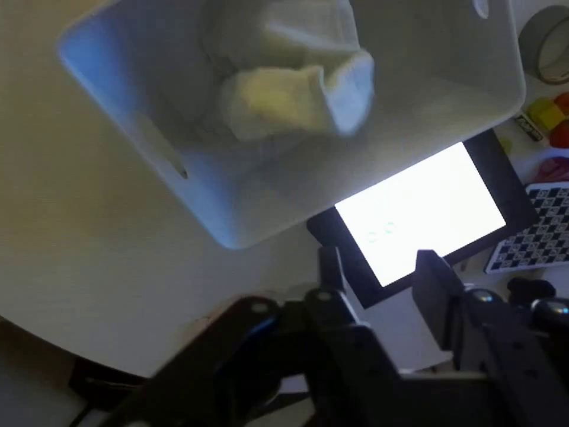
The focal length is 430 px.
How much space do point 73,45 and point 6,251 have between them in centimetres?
45.7

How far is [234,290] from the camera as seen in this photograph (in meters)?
0.789

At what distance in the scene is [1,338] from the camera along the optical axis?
89.0 centimetres

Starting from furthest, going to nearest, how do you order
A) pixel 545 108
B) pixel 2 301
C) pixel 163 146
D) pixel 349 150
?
pixel 2 301 > pixel 545 108 > pixel 349 150 > pixel 163 146

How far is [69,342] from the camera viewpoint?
85.3 cm

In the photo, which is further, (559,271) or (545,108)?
(559,271)

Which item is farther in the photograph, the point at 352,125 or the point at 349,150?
the point at 349,150

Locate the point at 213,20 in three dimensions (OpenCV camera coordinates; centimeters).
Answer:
(-8.3, -22.6, 51.4)

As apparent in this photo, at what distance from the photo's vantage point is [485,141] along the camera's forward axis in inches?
23.48

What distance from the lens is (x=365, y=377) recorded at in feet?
0.281

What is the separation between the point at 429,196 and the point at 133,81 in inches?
16.69

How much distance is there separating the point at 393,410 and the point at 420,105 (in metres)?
0.533

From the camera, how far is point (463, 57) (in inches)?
21.33

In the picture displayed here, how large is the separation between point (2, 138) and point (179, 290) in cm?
35.6

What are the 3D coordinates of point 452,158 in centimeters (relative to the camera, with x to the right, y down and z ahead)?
(23.9, -7.9, 61.0)

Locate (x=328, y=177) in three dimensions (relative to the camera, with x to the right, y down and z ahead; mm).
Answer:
(54, -44, 531)

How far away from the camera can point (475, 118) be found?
1.553 ft

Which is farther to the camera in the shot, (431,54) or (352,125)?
(431,54)

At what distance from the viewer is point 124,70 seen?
491mm

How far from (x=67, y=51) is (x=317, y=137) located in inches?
13.02

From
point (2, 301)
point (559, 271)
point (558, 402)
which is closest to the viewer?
point (558, 402)

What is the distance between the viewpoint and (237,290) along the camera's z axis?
790 millimetres

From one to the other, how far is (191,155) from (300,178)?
0.142 metres
